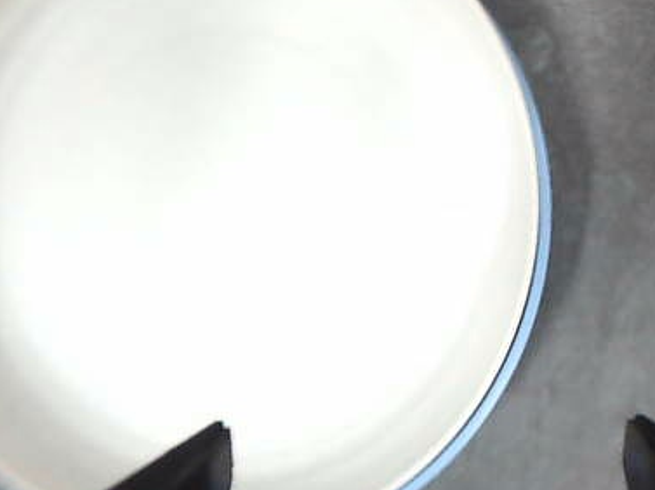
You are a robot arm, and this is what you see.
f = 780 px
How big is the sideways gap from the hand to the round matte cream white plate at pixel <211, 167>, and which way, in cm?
Left 7.3 cm.
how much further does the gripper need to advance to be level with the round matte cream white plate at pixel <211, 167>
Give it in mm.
~153 mm.
